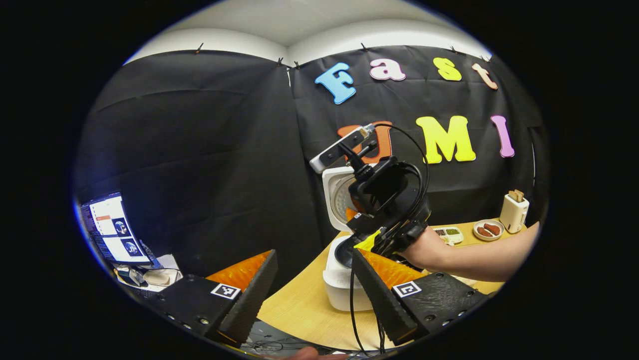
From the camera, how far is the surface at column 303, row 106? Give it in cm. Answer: roughly 92.7 cm
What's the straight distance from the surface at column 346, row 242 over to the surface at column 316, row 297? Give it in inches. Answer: roughly 8.6 in
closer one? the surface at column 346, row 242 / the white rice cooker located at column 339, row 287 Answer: the white rice cooker located at column 339, row 287
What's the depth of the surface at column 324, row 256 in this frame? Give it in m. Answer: roughly 0.561 m
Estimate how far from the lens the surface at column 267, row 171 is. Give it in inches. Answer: roughly 31.3 in
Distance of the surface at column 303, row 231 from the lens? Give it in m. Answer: roughly 0.941 m
